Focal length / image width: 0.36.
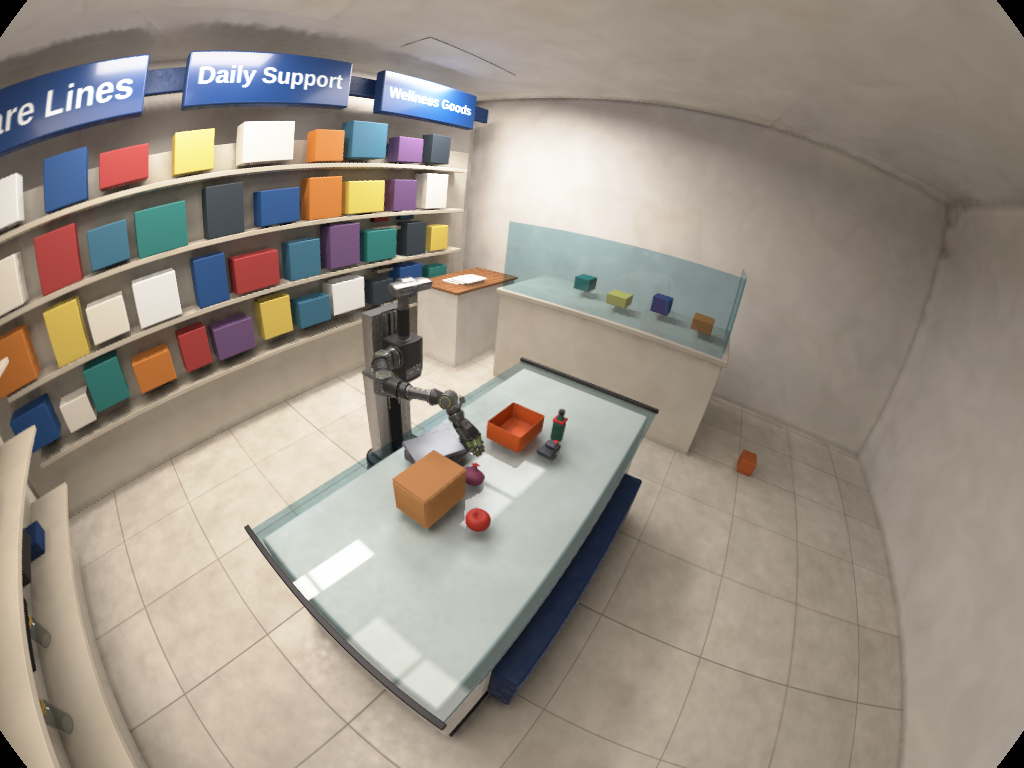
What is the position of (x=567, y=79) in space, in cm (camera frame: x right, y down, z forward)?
(54.1, -296.8, 275.7)

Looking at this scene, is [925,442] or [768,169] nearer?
[925,442]

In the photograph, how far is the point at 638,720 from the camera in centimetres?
111.1

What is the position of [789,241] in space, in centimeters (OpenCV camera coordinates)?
(277.3, -142.4, 281.1)

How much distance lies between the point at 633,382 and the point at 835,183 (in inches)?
117.53

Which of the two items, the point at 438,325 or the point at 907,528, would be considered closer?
the point at 907,528

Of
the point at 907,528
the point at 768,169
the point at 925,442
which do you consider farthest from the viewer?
the point at 768,169

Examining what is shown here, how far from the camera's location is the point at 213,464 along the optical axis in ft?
6.911

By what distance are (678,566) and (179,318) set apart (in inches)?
139.33

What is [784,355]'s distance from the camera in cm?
324.7

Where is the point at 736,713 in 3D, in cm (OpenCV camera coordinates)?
(108.6, 159.4, 105.6)

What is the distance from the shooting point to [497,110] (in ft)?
12.849

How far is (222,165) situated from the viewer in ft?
5.599

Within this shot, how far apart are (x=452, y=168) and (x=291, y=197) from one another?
5.858 feet

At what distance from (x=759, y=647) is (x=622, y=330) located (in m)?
2.398

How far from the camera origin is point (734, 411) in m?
3.612

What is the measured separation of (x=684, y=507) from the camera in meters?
2.348

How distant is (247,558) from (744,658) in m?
2.786

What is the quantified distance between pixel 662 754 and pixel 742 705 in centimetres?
50.3

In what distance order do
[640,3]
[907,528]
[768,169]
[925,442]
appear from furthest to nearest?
[768,169] > [925,442] > [907,528] > [640,3]

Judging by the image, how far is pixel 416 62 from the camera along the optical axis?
245.9 cm

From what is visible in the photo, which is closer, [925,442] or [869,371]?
[925,442]

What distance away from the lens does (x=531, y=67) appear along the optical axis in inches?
99.87
